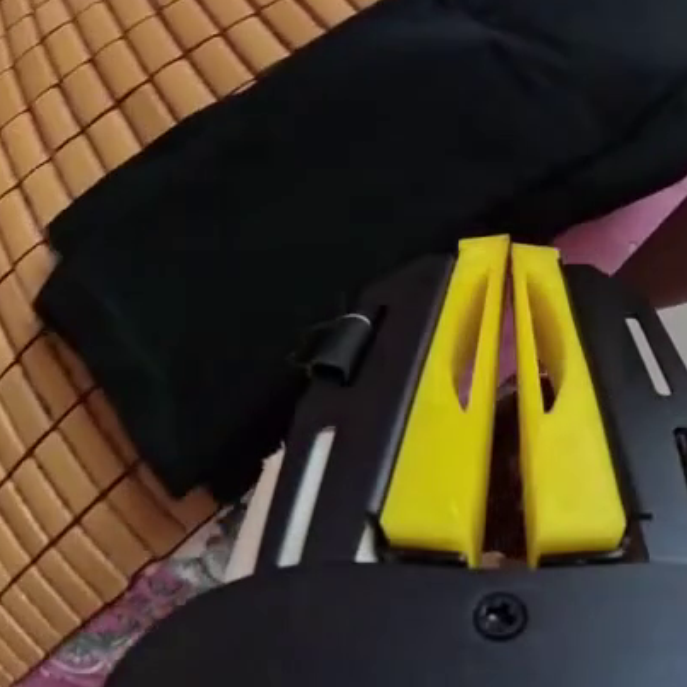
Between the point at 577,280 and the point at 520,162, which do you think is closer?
the point at 577,280

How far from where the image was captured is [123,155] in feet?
0.849

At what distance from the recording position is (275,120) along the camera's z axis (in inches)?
9.46

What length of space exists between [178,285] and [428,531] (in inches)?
7.96

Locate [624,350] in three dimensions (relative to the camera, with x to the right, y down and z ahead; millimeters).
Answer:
(51, 3, 79)

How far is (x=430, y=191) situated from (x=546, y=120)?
0.281 ft

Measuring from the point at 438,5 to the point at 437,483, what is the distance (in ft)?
0.948

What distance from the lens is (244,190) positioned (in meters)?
0.239

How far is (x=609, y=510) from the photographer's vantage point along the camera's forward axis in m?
0.061

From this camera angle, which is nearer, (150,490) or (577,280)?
(577,280)

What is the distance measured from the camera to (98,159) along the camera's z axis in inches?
10.21

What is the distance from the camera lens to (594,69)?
9.29 inches

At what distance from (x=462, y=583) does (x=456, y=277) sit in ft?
0.225

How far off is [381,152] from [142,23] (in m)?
0.188

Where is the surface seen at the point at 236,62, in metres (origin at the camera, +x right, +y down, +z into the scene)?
(-0.074, -0.159, 0.258)

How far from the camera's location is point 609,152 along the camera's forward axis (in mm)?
239

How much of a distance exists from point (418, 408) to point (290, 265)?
0.541ft

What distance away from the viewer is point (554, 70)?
9.31 inches

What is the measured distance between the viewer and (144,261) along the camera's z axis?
24.0 centimetres

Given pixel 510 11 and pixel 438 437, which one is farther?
pixel 510 11

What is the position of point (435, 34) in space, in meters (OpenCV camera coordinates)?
(0.044, -0.180, 0.241)
